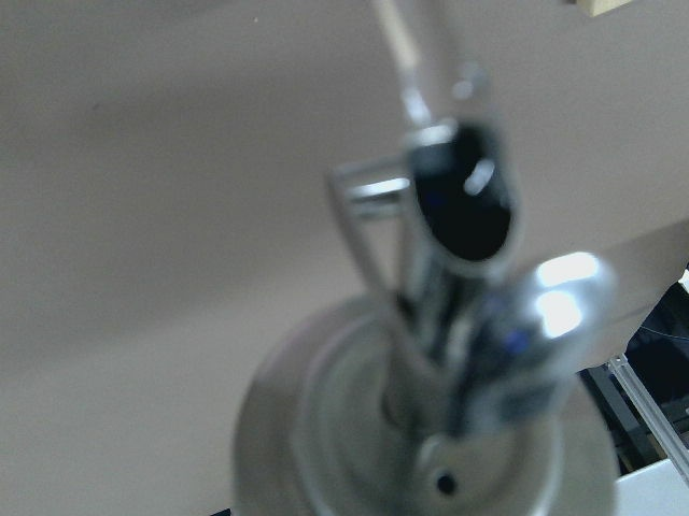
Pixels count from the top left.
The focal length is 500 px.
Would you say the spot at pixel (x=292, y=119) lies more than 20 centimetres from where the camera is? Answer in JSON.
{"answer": true}

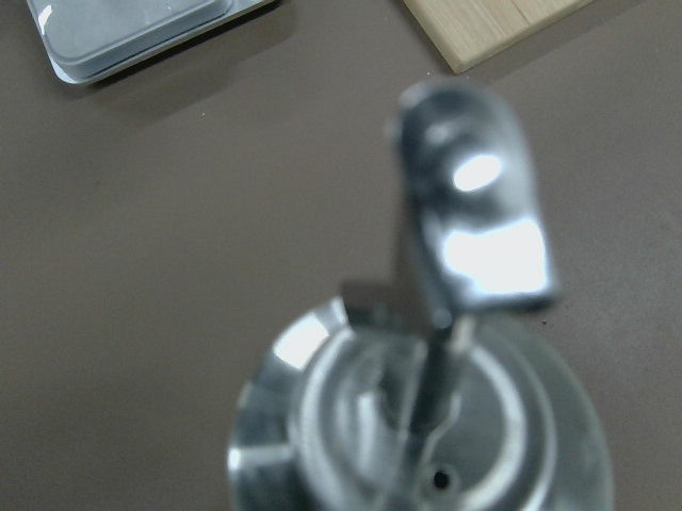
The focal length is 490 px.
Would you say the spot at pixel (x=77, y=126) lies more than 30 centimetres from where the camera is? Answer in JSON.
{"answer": true}

